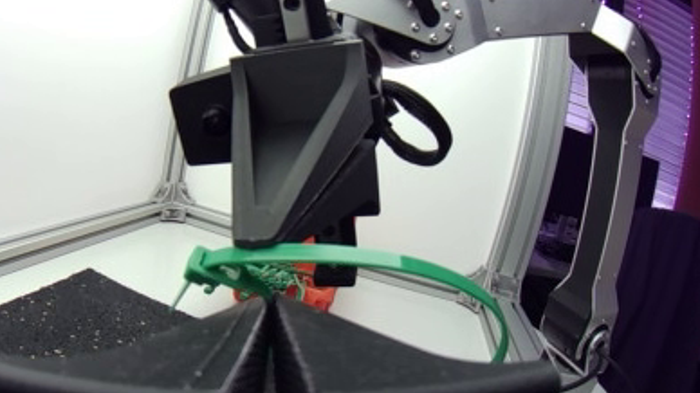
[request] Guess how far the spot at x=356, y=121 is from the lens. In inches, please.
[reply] 5.1 in
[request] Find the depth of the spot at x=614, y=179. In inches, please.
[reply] 13.8 in
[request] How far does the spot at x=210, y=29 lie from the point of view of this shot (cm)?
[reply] 80.4 cm
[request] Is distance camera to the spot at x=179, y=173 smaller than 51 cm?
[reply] no
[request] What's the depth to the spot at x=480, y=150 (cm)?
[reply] 77.6 cm
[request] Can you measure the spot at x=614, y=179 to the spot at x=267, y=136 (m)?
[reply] 0.367 m
